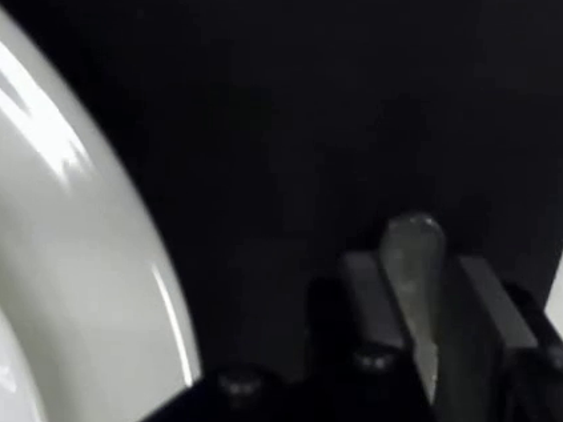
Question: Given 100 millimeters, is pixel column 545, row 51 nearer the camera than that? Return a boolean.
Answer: false

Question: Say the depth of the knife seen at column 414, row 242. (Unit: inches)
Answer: Estimated at 6.9 inches.

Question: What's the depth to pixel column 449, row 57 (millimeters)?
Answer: Pixel column 449, row 57 sits about 164 millimeters away.

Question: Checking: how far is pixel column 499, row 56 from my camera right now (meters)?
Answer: Somewhere near 0.163 meters.

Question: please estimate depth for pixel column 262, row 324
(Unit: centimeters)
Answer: About 19.4 centimeters from the camera.

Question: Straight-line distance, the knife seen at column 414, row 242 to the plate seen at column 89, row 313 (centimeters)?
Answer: My estimate is 5.9 centimeters.

